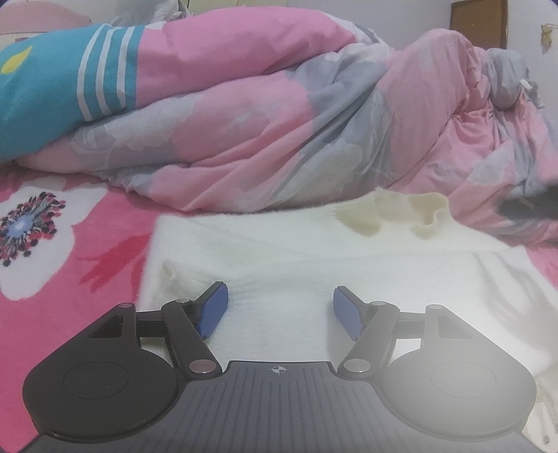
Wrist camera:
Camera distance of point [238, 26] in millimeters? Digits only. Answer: 265
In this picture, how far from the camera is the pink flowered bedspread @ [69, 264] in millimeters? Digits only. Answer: 168
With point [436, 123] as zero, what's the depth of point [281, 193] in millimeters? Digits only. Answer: -45
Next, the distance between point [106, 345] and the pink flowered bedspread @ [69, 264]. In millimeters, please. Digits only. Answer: 165
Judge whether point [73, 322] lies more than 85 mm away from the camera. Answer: Yes
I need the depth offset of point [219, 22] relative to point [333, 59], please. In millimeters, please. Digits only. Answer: -45
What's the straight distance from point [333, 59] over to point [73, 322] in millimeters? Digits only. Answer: 409
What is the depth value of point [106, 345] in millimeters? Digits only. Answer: 62
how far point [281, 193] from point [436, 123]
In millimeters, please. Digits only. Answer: 249
